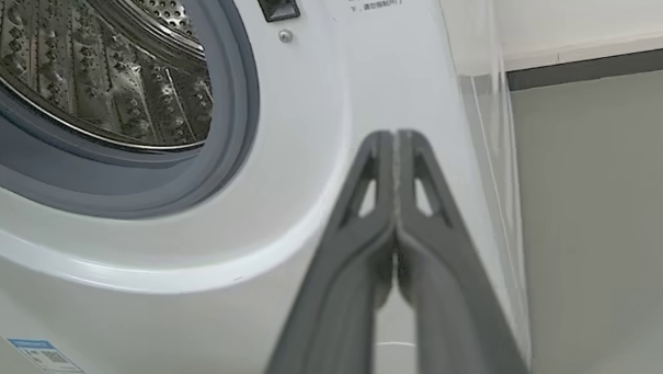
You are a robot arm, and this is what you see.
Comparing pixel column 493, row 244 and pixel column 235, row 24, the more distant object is pixel column 493, row 244.
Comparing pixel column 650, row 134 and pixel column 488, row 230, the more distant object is pixel column 650, row 134.
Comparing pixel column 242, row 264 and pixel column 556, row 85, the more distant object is pixel column 556, row 85.
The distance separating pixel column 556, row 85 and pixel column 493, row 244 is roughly 0.661 meters.
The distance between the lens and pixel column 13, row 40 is 0.684 meters.
